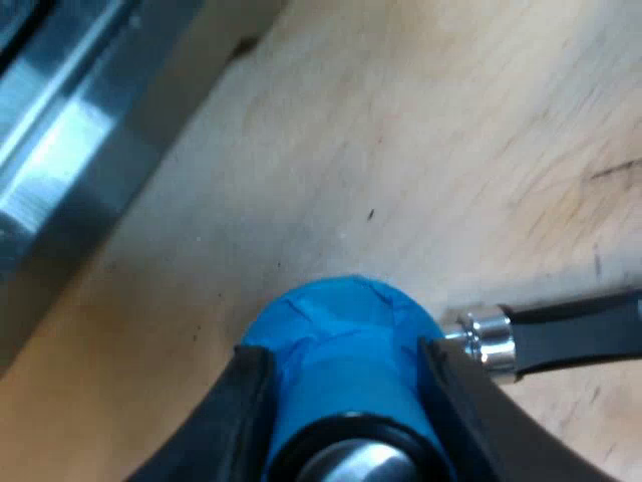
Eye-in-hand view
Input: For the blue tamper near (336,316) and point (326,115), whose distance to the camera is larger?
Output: point (326,115)
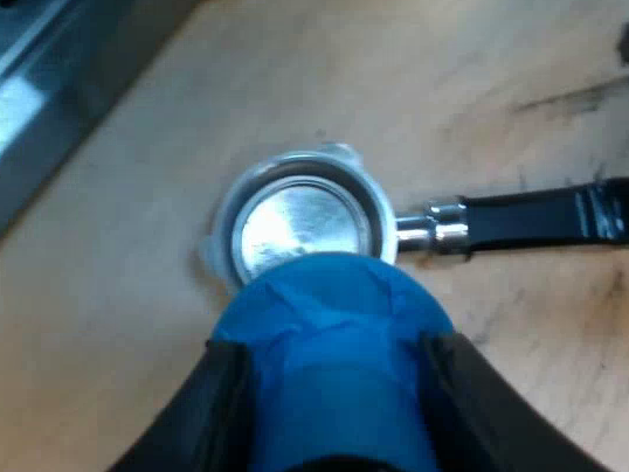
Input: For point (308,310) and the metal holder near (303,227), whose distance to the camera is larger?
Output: the metal holder near (303,227)
